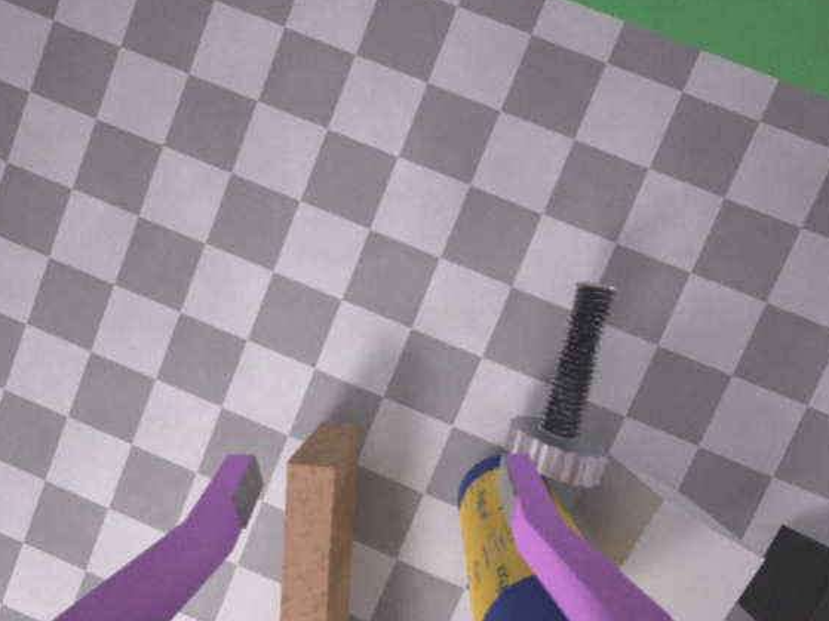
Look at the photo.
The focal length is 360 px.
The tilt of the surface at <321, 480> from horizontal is 0°.
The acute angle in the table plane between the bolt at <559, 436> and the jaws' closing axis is 77°.
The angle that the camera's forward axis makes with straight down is 3°.
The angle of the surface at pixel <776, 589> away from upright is 0°.
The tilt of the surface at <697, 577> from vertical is 90°.
